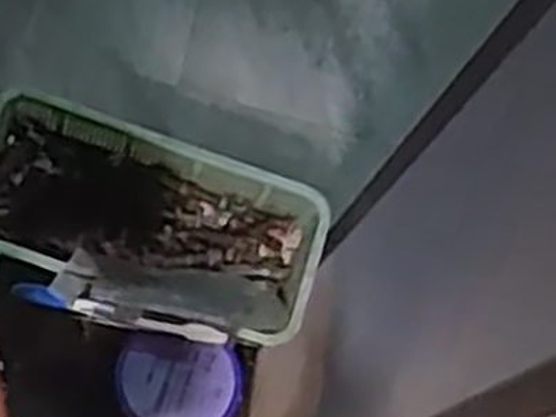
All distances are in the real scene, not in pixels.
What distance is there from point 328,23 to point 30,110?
2.326 ft

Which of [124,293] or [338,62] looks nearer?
[124,293]

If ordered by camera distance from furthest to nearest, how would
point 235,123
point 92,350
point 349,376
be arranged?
point 235,123 → point 92,350 → point 349,376

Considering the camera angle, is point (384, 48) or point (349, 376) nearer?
point (349, 376)

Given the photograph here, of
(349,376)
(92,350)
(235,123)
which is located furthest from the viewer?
(235,123)

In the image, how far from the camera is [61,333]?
87.1cm

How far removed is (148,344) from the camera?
83.8cm

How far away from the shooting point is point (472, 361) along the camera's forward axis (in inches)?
28.75

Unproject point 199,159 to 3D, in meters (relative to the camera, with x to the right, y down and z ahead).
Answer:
(-0.065, -0.040, 0.902)

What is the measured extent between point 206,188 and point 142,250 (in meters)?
0.083

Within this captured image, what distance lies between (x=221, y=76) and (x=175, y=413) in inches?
29.52

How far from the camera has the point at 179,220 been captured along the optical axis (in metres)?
0.889

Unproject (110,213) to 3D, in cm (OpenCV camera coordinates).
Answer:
(-13.3, 0.4, 86.5)

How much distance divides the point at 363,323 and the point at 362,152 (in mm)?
693

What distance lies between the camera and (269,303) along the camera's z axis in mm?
853

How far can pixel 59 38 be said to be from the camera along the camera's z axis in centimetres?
145.3

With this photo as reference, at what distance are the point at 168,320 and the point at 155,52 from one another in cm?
71.6

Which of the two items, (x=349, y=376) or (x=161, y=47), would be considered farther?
(x=161, y=47)

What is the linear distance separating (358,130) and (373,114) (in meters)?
0.031

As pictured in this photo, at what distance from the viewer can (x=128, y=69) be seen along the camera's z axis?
1462mm

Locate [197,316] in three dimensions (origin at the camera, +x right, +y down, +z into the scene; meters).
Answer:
(-0.059, 0.079, 0.808)

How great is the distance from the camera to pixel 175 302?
2.645 ft

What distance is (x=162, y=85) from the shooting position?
1.463m
